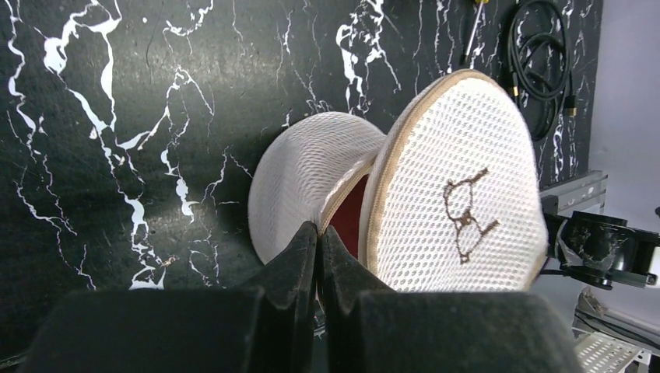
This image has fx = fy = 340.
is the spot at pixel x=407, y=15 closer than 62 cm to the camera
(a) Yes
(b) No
(a) Yes
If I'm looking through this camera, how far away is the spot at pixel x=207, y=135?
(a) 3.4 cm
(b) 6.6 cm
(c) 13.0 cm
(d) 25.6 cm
(d) 25.6 cm
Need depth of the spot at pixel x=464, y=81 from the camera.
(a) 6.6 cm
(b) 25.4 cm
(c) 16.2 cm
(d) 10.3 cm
(c) 16.2 cm
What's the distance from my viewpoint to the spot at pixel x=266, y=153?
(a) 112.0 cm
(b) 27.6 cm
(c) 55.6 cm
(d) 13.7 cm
(b) 27.6 cm
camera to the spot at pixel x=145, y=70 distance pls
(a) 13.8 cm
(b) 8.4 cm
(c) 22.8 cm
(c) 22.8 cm
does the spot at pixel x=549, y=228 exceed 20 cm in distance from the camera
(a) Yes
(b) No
(a) Yes
